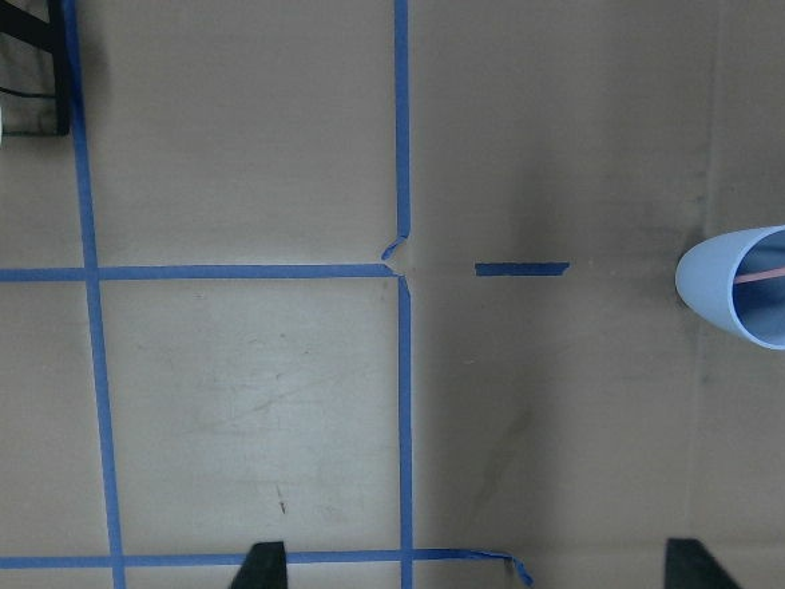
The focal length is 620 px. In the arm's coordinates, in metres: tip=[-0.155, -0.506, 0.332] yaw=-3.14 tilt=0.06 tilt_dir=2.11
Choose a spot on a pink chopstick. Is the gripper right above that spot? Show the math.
Pink chopstick: pixel (765, 275)
Where the gripper would land: (434, 330)
Gap right in the picture: about 0.233 m
Gap up in the picture: about 0.046 m
Picture right, in the arm's axes = (cos(yaw), sin(yaw)) = (cos(-3.14), sin(-3.14)) = (-1.000, -0.002)
Picture up, in the arm's axes = (-sin(yaw), cos(yaw)) = (0.002, -1.000)
Move = gap right * picture right + gap up * picture up = 0.233 * (-1.000, -0.002) + 0.046 * (0.002, -1.000) = (-0.233, -0.046) m
New position = tip + move = (-0.155, -0.506) + (-0.233, -0.046) = (-0.388, -0.552) m
Length of the move = sqrt((-0.233)^2 + (-0.046)^2) = 0.237 m
Lined up (within 0.02 m)? 0.237 >= 0.02, so no
